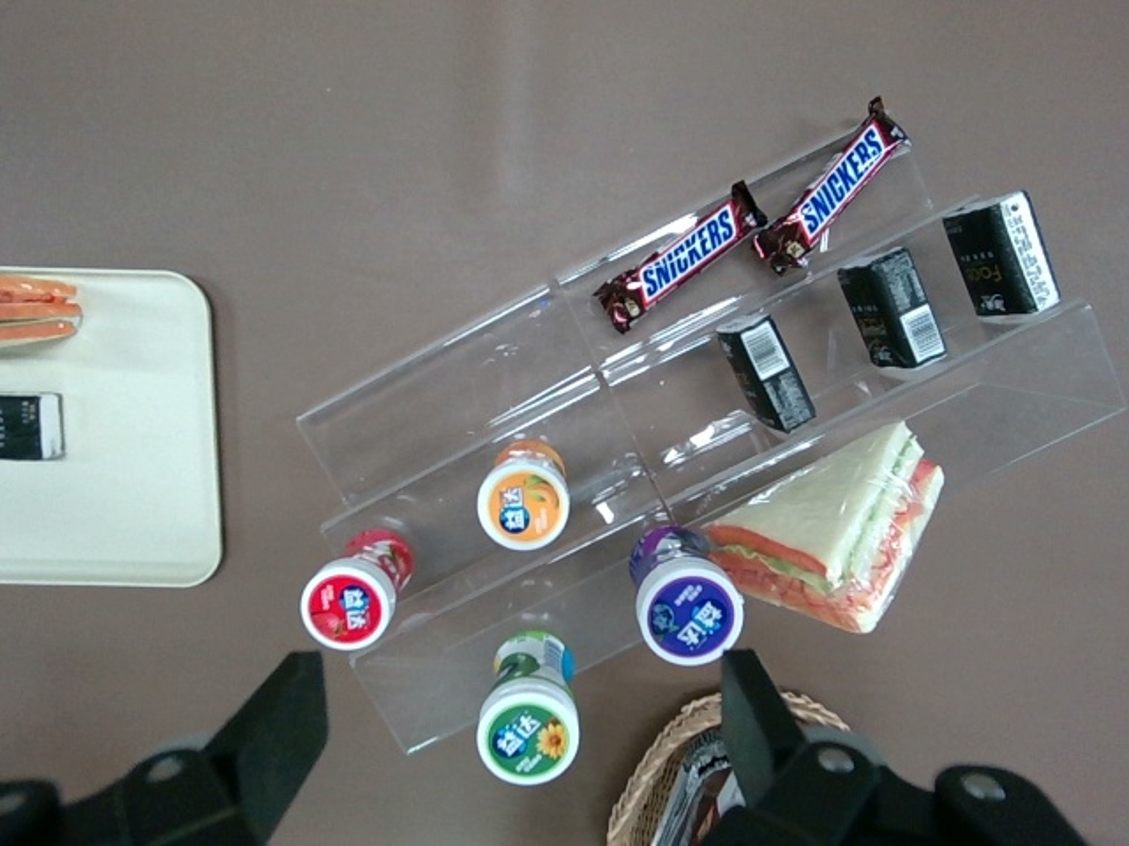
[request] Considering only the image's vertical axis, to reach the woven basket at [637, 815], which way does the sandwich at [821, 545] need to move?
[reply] Down.
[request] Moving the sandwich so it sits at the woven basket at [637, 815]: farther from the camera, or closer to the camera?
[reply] Farther.
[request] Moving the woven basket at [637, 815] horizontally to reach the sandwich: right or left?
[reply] Right.
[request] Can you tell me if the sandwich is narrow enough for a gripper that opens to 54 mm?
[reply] No.
